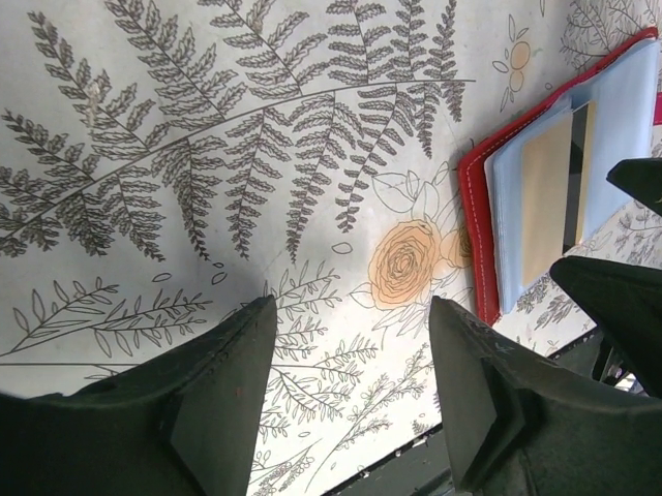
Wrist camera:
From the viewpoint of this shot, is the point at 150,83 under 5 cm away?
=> No
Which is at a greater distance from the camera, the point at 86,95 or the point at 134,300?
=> The point at 134,300, I'd say.
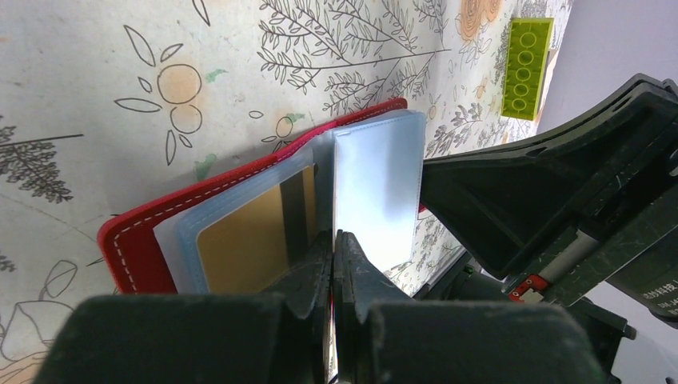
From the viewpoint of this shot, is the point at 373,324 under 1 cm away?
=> No
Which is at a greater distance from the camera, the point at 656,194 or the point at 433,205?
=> The point at 433,205, I'd say.
